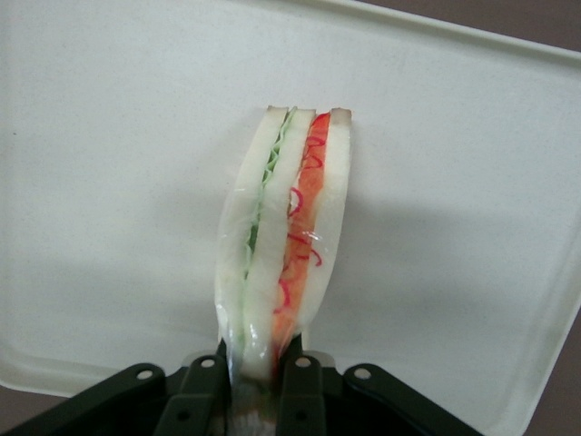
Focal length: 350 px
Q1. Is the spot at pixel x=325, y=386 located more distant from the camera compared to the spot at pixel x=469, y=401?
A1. no

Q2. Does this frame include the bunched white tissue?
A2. no

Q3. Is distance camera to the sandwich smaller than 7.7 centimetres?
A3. no

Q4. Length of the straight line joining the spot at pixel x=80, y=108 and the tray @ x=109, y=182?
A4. About 4.3 centimetres, straight-line.

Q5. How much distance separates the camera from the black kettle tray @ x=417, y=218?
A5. This photo doesn't show any black kettle tray.

